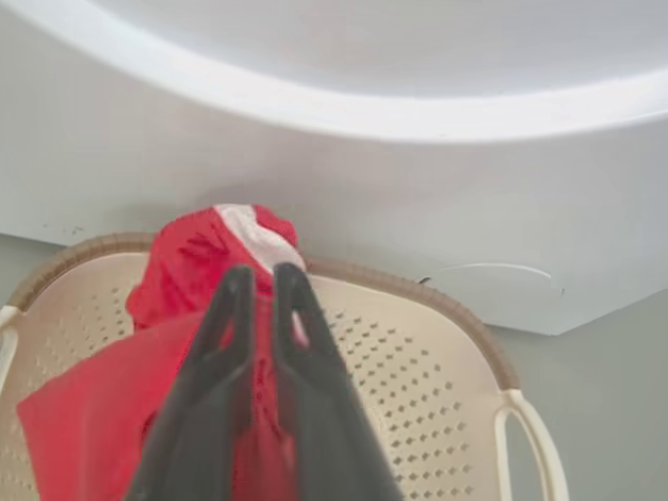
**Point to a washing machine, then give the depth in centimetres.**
(343,92), 27 cm

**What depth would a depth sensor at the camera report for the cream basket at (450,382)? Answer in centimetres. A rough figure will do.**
36

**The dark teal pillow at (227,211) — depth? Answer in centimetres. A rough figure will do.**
Can't see any dark teal pillow

